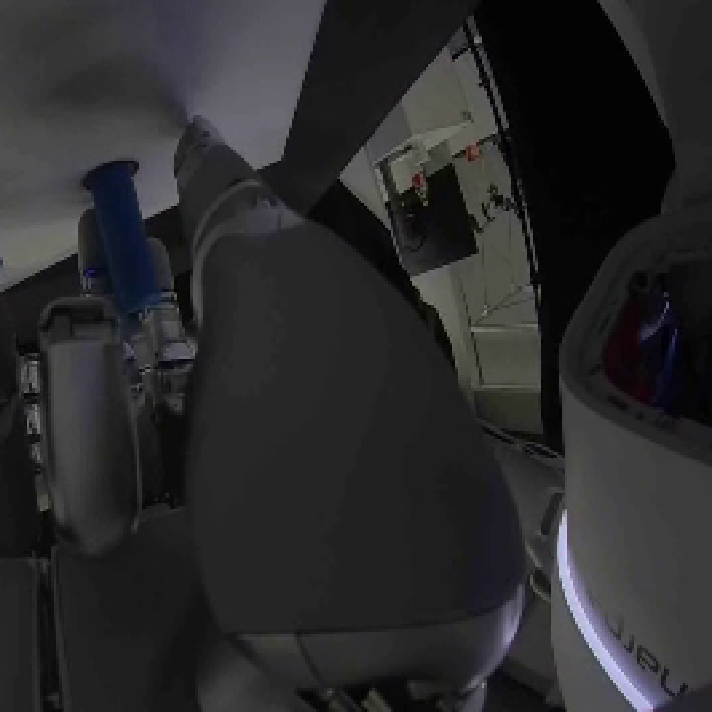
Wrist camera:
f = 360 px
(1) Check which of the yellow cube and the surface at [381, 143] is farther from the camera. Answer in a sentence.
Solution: This photo doesn't show any yellow cube.
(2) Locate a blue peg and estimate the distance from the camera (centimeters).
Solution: [124, 231], 10 centimetres
